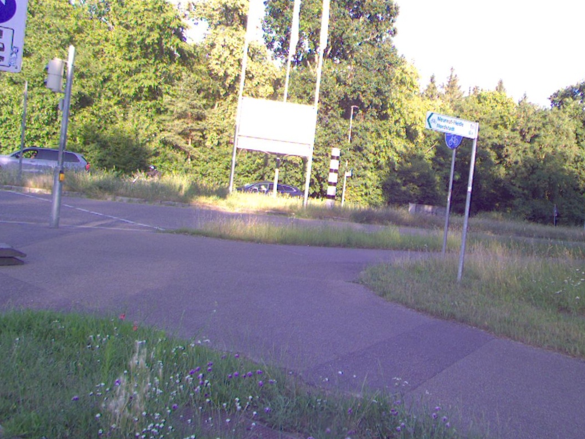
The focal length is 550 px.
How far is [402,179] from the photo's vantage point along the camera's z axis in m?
51.4

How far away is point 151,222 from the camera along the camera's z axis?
604 inches

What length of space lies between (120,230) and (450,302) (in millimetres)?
8336

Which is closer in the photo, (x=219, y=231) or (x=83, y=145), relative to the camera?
(x=219, y=231)

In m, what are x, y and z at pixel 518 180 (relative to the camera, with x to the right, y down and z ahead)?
(27.15, -4.53, 62.63)

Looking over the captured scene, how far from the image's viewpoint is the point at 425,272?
933cm

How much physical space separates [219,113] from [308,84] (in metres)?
7.83

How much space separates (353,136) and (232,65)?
11.7 metres

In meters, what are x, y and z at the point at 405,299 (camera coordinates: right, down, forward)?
(1.52, 1.03, 7.19)

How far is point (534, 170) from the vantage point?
60.6m

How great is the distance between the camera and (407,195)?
168 ft

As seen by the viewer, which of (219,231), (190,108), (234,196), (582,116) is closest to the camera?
(219,231)

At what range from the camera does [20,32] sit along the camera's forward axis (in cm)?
644

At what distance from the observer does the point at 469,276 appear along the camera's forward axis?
8783 mm

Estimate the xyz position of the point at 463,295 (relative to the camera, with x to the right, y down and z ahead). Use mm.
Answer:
(2459, 1049, 7628)

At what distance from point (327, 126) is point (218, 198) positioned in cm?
2994

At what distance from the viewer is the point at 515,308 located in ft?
23.2

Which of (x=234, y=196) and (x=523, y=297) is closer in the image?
(x=523, y=297)

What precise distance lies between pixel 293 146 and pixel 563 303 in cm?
1734

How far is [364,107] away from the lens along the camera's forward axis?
49.2 meters

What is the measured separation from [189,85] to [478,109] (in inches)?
1609

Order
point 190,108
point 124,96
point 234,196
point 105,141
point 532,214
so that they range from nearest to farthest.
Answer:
point 234,196, point 105,141, point 190,108, point 124,96, point 532,214
